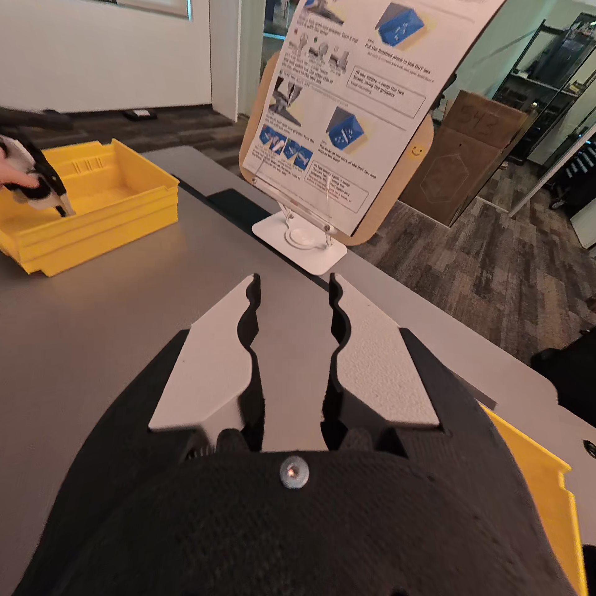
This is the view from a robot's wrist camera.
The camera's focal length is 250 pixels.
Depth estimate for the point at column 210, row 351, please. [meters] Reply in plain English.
The distance between the lens and the point at column 210, row 351 is 0.08m.
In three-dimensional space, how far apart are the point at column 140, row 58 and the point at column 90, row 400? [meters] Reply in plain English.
The distance separating the point at column 140, row 58 and the point at column 90, row 400 is roughly 3.34m.
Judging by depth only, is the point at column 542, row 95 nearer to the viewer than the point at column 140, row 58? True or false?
false
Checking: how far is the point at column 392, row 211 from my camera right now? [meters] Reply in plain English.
The z-distance from the camera to the point at column 392, row 211 is 2.49m.
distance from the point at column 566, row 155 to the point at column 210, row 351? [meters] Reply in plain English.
The point at column 566, row 155 and the point at column 210, row 351 are 4.09m apart.
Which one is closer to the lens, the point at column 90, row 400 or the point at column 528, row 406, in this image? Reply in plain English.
From the camera's viewpoint, the closer of the point at column 90, row 400 and the point at column 528, row 406 is the point at column 90, row 400.
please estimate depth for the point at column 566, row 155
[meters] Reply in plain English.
In camera coordinates, the point at column 566, row 155 has a depth of 2.61m.
